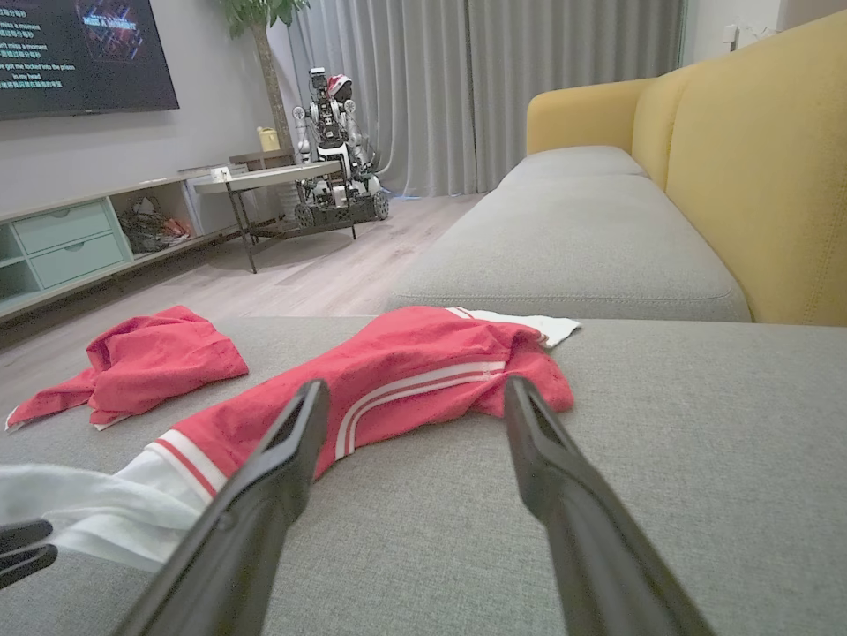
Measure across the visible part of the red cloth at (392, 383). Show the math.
Actual size ~ 27.3 cm
Edges: (150, 448), (539, 344)
Size in the image = sqrt((539 - 150)**2 + (448 - 344)**2) = 403 px
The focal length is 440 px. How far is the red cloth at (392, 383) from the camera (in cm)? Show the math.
Distance from the camera = focal length * actual size / size in the image = 440 * 27.3 / 403 = 29.8 cm
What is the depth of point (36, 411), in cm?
43.5
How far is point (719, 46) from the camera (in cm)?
178.1
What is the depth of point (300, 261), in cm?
217.0
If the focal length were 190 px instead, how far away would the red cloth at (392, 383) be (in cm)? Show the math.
Distance from the camera = focal length * actual size / size in the image = 190 * 27.3 / 403 = 12.9 cm
